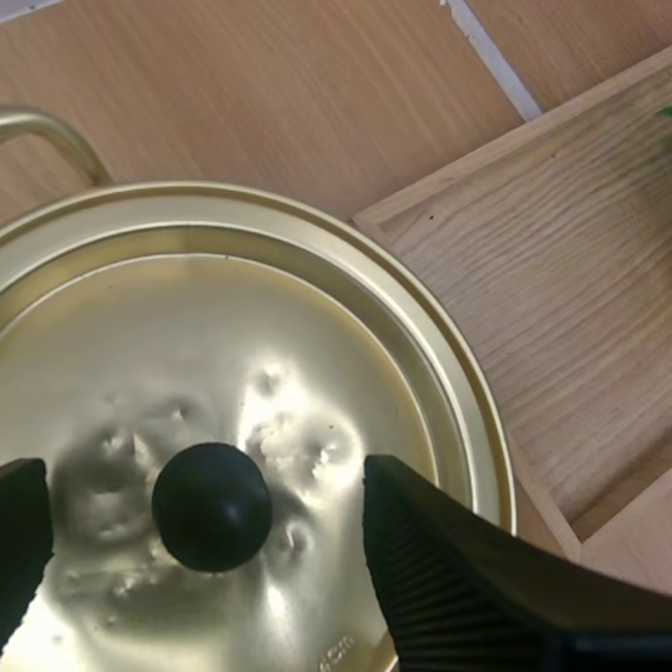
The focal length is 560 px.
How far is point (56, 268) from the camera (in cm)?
14.3
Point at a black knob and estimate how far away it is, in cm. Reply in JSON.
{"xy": [209, 505], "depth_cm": 11.2}
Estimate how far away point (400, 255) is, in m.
0.236
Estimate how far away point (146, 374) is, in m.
0.143
